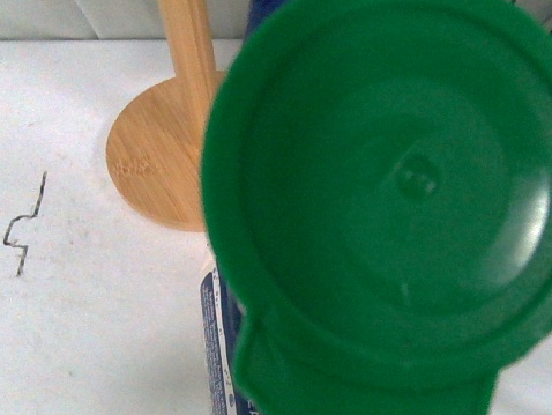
camera-to-spot at pixel column 42, row 30 distance - 13.8 in.
camera-to-spot at pixel column 178, row 351 distance - 8.9 in.
camera-to-spot at pixel column 184, row 238 distance - 10.4 in.
